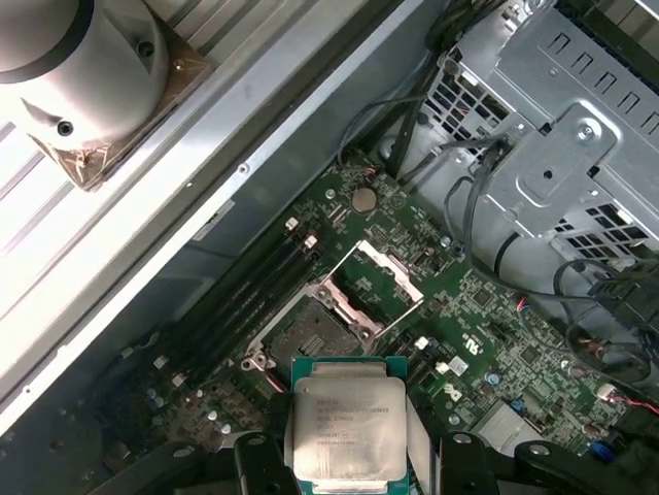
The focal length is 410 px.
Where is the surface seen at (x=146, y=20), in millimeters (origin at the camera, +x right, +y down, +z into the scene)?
(-150, -193, 337)

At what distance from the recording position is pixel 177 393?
1.068 feet

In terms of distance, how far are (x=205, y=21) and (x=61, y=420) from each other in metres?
0.345

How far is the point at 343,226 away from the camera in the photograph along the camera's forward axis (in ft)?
1.093

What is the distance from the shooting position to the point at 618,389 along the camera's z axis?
318mm

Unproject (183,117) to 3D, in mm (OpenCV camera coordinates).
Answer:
(-129, -121, 366)

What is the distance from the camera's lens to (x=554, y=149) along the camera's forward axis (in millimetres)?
252

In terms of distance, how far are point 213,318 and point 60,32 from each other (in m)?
0.222

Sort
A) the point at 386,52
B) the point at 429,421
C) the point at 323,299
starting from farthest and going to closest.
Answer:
the point at 323,299
the point at 386,52
the point at 429,421

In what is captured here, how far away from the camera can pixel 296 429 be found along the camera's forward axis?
0.154 m

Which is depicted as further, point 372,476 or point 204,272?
point 204,272

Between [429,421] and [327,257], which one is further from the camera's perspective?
[327,257]

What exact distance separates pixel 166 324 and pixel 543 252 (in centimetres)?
31.6

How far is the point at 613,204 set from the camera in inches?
10.09

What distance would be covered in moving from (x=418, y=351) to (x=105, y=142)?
1.038ft

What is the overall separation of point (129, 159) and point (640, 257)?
0.410 metres

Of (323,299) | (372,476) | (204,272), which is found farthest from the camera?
(323,299)

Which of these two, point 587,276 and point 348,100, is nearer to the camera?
point 348,100

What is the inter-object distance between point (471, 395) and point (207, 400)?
209 millimetres

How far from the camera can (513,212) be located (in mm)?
250

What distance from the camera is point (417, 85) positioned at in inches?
13.10

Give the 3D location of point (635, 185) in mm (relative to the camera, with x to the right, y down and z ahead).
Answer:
(190, -41, 249)

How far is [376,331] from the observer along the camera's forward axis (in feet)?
1.038
